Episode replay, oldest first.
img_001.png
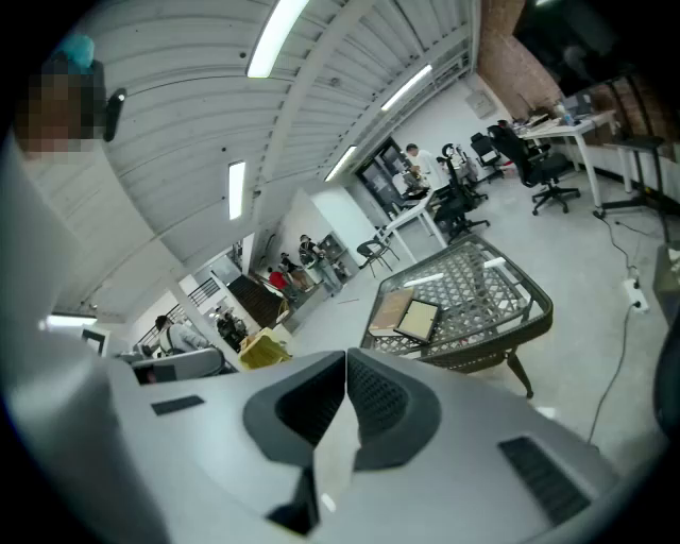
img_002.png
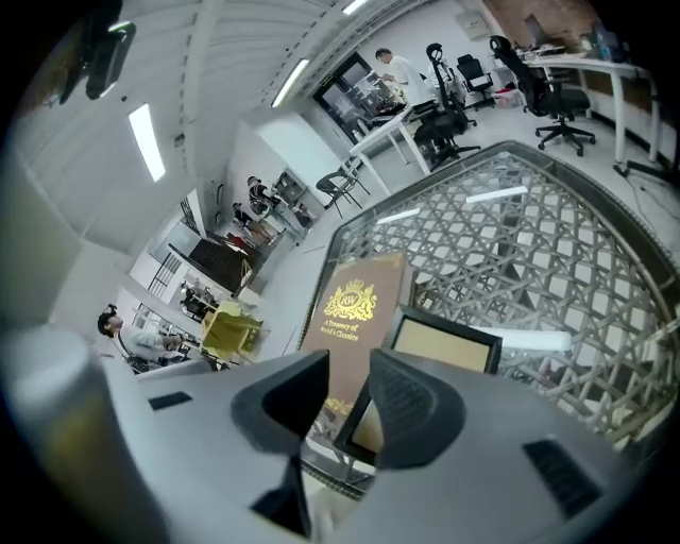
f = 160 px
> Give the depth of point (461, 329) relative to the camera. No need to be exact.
13 centimetres
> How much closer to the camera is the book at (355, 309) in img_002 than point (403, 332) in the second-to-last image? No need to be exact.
24 centimetres
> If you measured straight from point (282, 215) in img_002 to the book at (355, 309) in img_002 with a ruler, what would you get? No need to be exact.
321 centimetres
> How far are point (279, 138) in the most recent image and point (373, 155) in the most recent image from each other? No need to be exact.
251 centimetres
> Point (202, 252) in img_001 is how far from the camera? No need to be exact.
295 centimetres
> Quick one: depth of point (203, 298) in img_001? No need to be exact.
444 centimetres
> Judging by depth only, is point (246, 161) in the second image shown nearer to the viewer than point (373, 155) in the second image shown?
Yes
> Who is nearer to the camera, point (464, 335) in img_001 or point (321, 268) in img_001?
Point (464, 335) in img_001
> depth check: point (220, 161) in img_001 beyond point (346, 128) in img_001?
No
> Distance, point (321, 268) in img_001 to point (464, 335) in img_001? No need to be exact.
351 centimetres
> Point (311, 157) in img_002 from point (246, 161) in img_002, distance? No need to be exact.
157 centimetres
